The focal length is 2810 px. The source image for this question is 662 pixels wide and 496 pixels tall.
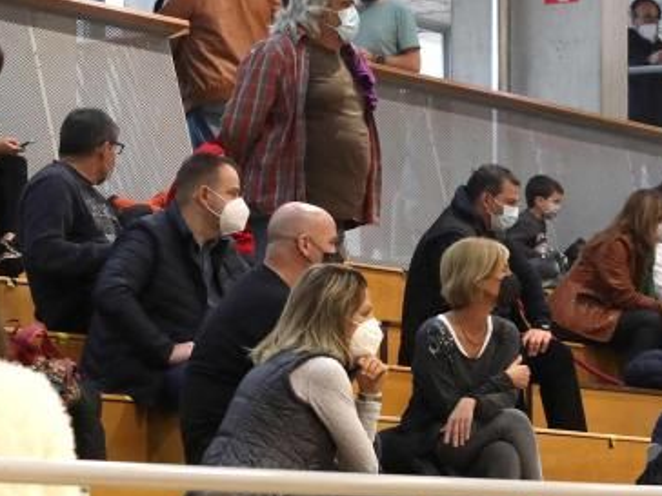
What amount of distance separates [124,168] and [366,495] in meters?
8.07

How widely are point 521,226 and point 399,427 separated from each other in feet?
13.8

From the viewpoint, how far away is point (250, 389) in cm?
750

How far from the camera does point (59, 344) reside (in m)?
9.52

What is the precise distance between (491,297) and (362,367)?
4.54 ft

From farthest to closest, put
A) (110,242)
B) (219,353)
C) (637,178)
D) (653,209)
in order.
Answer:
(637,178), (653,209), (110,242), (219,353)

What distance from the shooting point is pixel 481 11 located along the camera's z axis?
63.6 feet

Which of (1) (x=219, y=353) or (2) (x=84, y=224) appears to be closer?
(1) (x=219, y=353)

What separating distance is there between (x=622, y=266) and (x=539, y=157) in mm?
3038

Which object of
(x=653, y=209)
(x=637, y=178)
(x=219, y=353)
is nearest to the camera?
(x=219, y=353)

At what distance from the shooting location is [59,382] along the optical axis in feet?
26.3

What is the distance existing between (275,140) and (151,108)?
2549mm

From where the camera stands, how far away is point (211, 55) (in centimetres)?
1221

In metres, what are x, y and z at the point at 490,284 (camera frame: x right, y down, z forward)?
(0.50, 0.12, 8.90)

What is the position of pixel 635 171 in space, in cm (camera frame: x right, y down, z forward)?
(182, -46, 1673)

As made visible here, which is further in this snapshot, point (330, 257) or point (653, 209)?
point (653, 209)

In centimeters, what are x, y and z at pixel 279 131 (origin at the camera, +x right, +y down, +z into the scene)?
(-19, -43, 1051)

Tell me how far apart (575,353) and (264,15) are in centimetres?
214

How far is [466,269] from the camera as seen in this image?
8.89 metres

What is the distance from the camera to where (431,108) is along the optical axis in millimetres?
15063

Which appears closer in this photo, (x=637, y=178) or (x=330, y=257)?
(x=330, y=257)

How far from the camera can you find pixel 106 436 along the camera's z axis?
8.94m

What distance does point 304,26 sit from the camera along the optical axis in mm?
10674
